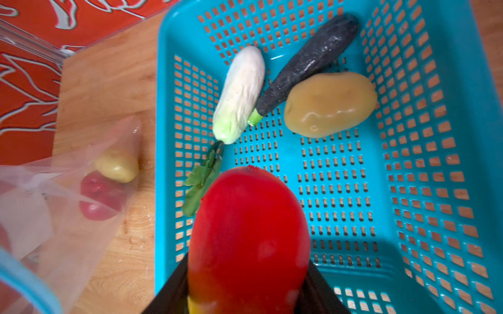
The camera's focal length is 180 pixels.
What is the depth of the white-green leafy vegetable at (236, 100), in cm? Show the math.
True span ~ 12.6 cm
Endpoints: (222, 141), (256, 47)
Span in pixels = sqrt((256 - 222)**2 + (141 - 47)**2) = 100 px
Distance from the camera = focal length * true span / span in pixels = 180 * 12.6 / 100 = 22.7 cm
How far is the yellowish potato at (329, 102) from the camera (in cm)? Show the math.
True span ~ 6.2 cm
Endpoints: (319, 73), (339, 131)
Span in pixels = sqrt((339 - 319)**2 + (131 - 73)**2) = 61 px
Distance from the camera = focal length * true span / span in pixels = 180 * 6.2 / 61 = 18.3 cm
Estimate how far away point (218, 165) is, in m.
0.233
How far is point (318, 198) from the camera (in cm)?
22.2
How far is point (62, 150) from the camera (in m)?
0.479
